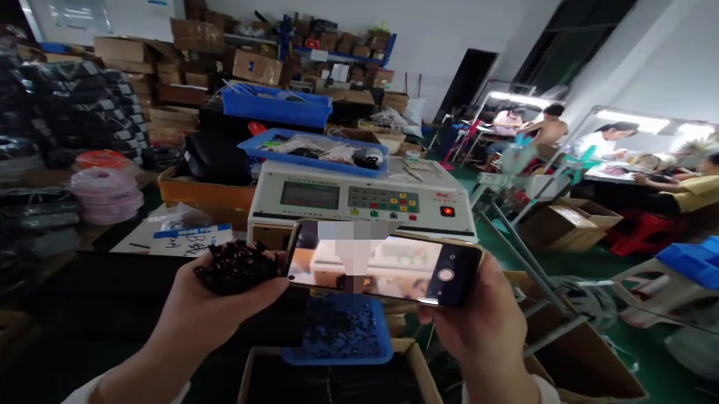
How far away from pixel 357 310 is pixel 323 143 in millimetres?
546

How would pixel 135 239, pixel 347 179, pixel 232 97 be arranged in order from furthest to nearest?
pixel 232 97
pixel 135 239
pixel 347 179

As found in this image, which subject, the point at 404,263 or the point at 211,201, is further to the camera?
the point at 211,201

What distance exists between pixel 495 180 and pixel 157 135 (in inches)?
122.65

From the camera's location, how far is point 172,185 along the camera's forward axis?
28.80 inches

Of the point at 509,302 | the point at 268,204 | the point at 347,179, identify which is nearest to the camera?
the point at 509,302

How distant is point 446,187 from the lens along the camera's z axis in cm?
65.9

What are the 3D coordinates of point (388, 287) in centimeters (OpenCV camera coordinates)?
(2.4, 9.8, 24.9)

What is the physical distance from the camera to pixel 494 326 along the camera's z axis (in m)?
0.216

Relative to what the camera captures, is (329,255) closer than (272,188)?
Yes

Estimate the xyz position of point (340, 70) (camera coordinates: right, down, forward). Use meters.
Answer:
(-0.221, -1.903, 3.193)

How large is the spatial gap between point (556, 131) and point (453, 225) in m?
3.682

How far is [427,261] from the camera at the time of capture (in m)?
0.251

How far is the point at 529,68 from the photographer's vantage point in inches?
171.31

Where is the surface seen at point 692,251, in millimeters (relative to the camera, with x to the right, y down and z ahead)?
(2155, 428, 2084)

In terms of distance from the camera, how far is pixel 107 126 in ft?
6.145

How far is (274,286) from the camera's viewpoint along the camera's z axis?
0.216m

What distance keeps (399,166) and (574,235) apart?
104.31 inches

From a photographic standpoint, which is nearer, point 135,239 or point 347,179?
point 347,179

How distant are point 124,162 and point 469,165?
399.0cm

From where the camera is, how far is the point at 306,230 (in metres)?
0.234

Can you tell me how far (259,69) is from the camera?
8.341 ft

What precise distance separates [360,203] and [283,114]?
23.07 inches
